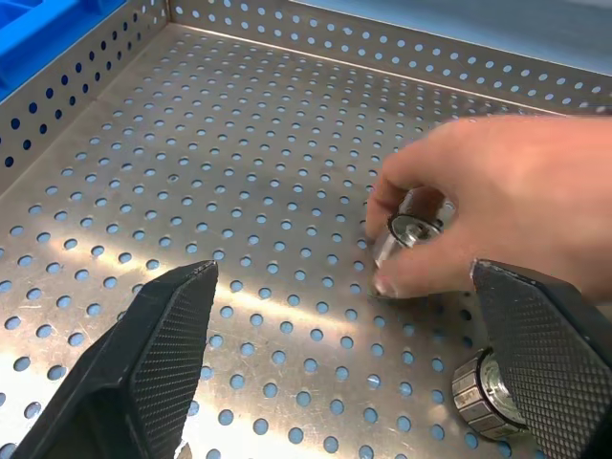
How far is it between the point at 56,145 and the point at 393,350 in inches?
10.05

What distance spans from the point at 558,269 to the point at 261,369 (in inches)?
5.40

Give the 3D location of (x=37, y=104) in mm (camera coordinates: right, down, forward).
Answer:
(-166, -79, 234)

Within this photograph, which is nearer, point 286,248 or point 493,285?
point 493,285

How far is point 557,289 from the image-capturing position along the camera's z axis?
7.6cm

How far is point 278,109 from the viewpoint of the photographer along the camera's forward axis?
1.048ft

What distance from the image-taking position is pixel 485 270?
98 millimetres

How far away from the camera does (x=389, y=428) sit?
184 millimetres

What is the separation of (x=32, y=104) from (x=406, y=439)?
289mm

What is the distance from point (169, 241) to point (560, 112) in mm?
384

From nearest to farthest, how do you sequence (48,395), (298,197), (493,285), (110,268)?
(493,285), (48,395), (110,268), (298,197)

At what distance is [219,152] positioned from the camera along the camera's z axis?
0.277 m

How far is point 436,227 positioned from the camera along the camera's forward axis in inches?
8.41

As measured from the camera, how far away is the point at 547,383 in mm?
71

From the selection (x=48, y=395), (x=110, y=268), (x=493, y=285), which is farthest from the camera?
(x=110, y=268)

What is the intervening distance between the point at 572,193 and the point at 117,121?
0.283m

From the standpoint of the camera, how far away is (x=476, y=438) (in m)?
0.186

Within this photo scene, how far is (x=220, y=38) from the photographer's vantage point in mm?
361

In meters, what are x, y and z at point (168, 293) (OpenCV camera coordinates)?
(-0.027, 0.013, 0.077)

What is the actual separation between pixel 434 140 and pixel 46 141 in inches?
9.62

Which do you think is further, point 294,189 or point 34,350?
point 294,189

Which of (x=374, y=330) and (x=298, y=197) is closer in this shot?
(x=374, y=330)

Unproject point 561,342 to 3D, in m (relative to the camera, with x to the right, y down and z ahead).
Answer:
(0.048, 0.021, 0.068)
